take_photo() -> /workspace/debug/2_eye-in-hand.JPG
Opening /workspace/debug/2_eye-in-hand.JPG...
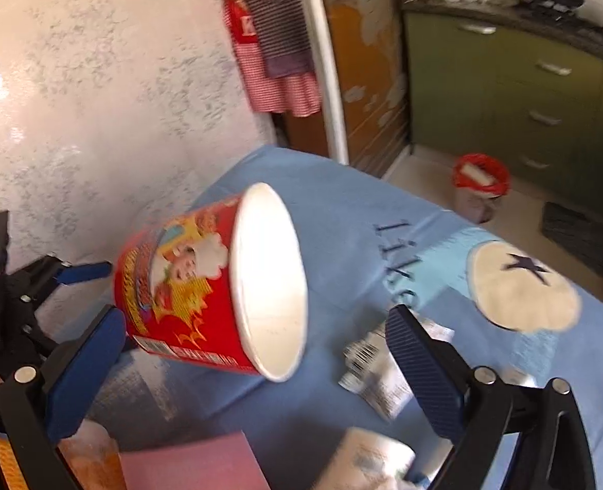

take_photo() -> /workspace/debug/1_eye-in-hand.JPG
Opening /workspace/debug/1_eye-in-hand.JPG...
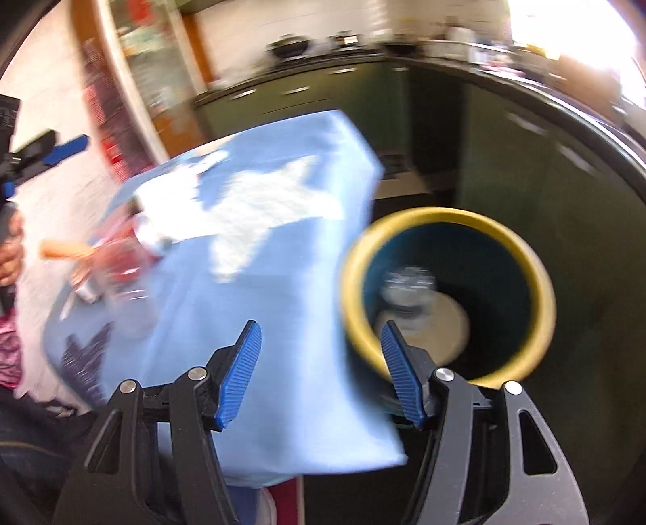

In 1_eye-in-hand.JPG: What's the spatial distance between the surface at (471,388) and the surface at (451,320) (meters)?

Roughly 0.314m

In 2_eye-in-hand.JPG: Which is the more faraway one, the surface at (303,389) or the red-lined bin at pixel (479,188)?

The red-lined bin at pixel (479,188)

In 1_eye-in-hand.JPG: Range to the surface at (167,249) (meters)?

Roughly 0.281m

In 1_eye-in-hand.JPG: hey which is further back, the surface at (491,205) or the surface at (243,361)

The surface at (491,205)

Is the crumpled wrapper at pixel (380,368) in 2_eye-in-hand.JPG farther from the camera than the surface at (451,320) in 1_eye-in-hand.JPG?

Nope

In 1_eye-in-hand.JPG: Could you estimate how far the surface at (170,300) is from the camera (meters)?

Roughly 0.220m

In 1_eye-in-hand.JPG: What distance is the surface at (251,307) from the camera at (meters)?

Roughly 0.196m

